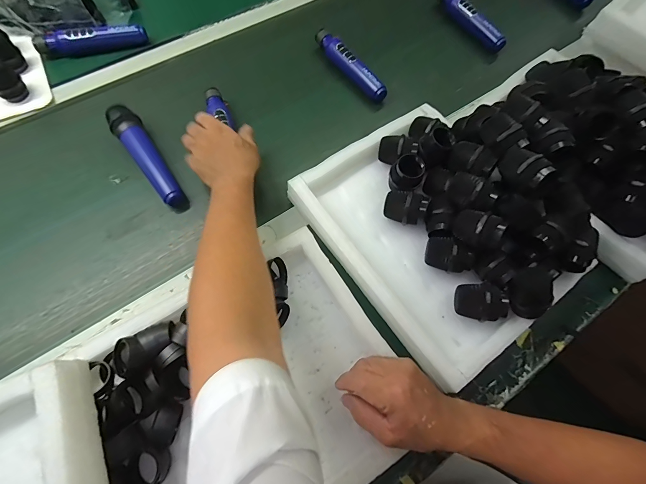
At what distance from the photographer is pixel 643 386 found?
0.830m

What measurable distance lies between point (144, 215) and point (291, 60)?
0.422 m

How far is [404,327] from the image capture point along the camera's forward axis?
0.416m

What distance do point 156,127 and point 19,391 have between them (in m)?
0.505

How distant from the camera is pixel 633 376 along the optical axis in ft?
2.742

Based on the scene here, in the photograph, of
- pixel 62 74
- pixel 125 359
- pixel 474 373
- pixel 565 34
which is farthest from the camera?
pixel 565 34

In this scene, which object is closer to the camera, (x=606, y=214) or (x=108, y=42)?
(x=606, y=214)

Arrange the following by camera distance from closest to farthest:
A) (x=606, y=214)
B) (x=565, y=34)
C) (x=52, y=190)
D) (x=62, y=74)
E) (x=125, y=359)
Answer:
(x=125, y=359), (x=606, y=214), (x=52, y=190), (x=62, y=74), (x=565, y=34)

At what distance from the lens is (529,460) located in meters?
0.322

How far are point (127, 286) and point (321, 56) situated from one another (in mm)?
552

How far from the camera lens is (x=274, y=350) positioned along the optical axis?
0.290m

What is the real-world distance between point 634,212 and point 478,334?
0.280 metres

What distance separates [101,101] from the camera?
581 millimetres

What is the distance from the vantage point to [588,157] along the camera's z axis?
463 mm

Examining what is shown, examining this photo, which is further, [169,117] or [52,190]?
[169,117]

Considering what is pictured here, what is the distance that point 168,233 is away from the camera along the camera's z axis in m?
0.500

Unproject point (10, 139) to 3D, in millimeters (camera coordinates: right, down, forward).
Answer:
(-506, -167, 540)

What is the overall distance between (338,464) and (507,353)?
0.850ft

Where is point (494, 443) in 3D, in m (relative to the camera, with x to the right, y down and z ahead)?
(0.168, 0.199, 0.328)

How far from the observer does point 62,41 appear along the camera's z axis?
0.586 m

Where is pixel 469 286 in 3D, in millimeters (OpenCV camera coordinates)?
(188, 56, 426)

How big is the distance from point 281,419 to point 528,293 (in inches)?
12.90
